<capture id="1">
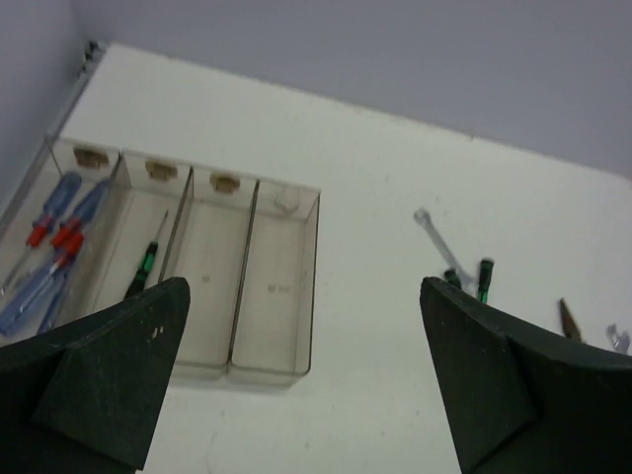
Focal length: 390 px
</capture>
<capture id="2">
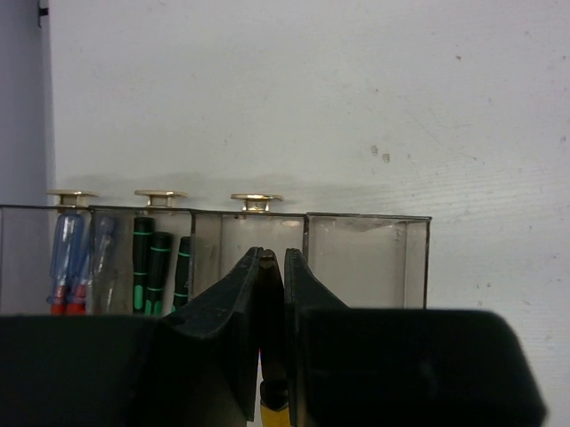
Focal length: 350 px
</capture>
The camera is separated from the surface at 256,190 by 0.292 m.
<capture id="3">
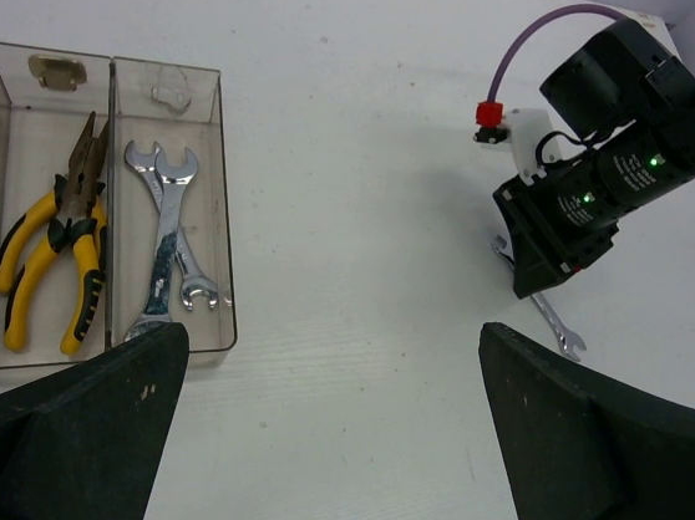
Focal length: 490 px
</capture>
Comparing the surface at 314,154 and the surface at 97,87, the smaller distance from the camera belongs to the surface at 97,87.
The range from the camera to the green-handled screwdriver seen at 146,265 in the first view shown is 0.428 m.
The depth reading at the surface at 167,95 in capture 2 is 0.308 m.
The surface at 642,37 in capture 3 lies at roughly 0.321 m from the camera.
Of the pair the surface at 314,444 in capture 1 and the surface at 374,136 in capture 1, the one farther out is the surface at 374,136 in capture 1.
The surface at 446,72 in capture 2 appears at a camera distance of 0.271 m.
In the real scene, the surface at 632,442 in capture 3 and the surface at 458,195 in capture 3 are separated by 0.457 m, point to point.
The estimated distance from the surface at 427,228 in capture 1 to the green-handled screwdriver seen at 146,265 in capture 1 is 0.384 m.
